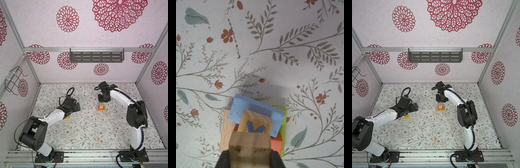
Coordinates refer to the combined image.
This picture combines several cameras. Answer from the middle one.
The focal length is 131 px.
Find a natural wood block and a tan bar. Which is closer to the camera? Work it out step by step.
Natural wood block: pixel (250, 160), depth ≈ 8.8 cm
Tan bar: pixel (226, 132), depth ≈ 17.3 cm
Depths: 8.8 < 17.3
Closer to the camera: natural wood block
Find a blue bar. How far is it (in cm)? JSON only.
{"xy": [257, 108], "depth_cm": 14.8}
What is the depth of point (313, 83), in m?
0.168
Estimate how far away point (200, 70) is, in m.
0.176
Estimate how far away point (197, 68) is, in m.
0.176
